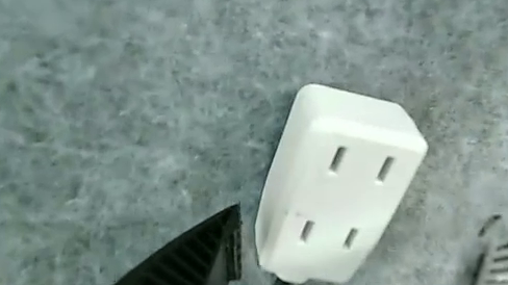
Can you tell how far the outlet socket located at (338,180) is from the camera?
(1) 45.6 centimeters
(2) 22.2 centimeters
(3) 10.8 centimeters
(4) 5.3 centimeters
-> 3
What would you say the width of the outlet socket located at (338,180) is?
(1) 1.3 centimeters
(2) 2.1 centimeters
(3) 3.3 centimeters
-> 3
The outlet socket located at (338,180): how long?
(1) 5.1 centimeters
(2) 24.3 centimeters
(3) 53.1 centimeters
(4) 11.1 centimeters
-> 1
